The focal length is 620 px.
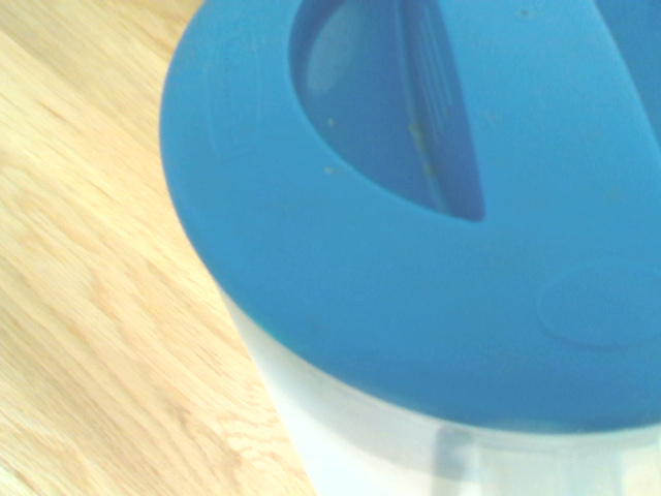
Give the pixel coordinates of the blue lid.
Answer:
(414,207)

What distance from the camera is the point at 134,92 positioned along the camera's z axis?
1.284 feet

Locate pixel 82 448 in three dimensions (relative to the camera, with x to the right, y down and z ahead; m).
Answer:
(-0.142, 0.117, 0.359)

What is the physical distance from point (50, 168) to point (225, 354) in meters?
0.15

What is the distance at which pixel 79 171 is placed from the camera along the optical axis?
38.2 cm

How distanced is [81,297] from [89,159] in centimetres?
8.3

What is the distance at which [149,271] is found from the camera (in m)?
0.38

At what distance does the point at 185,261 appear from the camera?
378 mm

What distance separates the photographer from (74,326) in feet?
1.21

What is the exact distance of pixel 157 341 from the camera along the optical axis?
36.9cm

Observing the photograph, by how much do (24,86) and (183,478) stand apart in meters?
0.26

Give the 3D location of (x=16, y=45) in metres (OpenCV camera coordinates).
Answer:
(-0.196, -0.122, 0.391)

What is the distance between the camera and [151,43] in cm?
39.7

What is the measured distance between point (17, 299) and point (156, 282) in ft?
0.26

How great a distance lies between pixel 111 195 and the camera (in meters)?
0.38
